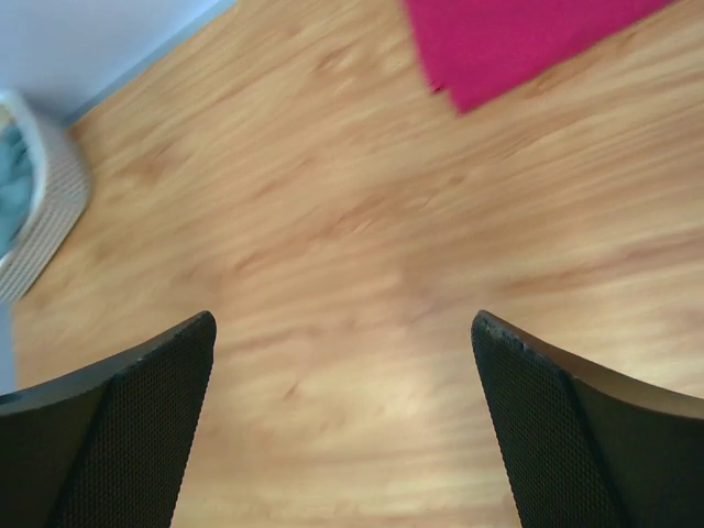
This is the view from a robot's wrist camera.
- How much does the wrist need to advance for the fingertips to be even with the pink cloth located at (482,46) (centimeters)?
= 32.9
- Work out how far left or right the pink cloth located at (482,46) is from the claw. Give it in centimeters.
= right: 12.7
